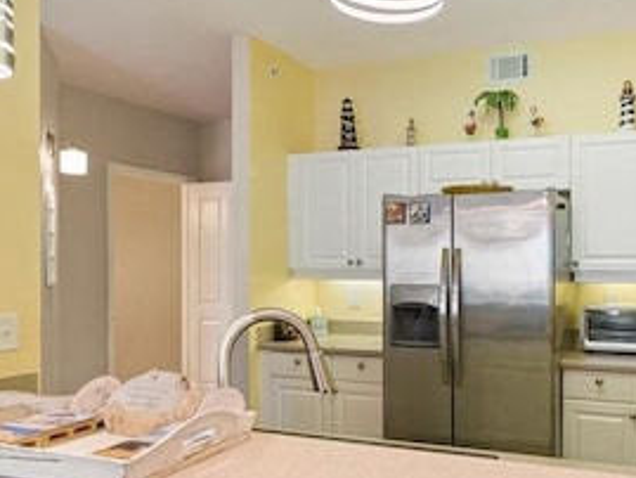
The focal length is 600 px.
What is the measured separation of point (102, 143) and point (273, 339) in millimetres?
2483

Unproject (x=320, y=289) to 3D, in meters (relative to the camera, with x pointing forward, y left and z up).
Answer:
(4.33, -0.06, -0.37)

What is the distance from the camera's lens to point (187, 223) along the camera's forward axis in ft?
20.1

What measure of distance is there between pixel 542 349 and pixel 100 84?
3999 mm

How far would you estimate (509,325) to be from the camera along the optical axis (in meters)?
2.88

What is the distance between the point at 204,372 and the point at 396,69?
11.0 feet

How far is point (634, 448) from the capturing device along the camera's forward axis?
2.62 meters

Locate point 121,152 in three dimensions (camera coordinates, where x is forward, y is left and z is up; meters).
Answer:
(5.58, 1.54, 0.70)

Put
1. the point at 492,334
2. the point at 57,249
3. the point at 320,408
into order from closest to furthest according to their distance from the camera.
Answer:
the point at 492,334 → the point at 320,408 → the point at 57,249

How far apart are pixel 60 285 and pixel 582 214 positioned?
3.72 meters

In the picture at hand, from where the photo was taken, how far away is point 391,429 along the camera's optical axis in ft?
10.6

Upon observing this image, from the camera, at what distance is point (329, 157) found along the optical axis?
4.01m

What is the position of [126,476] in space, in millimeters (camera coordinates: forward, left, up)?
(834, 237, -313)

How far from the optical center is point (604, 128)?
11.0ft

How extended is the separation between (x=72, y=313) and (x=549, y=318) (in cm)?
369

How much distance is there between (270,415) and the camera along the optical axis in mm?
3866

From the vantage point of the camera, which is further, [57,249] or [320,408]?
[57,249]

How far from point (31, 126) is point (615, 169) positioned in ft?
8.75

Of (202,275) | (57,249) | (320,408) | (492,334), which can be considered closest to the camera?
(492,334)

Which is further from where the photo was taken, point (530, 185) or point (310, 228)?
point (310, 228)

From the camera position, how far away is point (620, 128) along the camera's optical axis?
3.23m

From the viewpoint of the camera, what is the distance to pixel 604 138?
3.08 meters

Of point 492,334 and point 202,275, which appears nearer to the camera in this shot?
point 492,334
